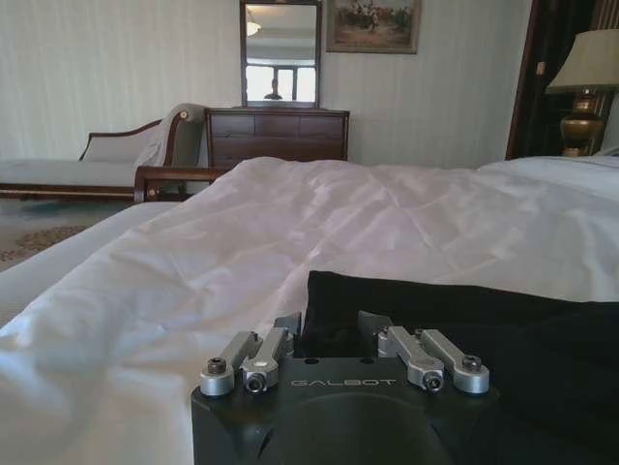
Operator: the depth at the spot at pixel (x=311, y=21)? (Unit: m)
Robot: 3.27 m.
Operator: What's the depth of the spot at pixel (x=313, y=45) in this frame? (Unit: m)
Robot: 3.33 m.
Operator: Say the depth of the spot at pixel (x=146, y=51). (Unit: m)
Robot: 3.35 m.
Operator: Judge whether the spot at pixel (x=382, y=149) lies more than 2 m away from the camera.
Robot: Yes.
Operator: What's the spatial distance between the spot at pixel (x=313, y=45) and the spot at pixel (x=398, y=124)? (Unit: m)
Robot: 1.04 m.
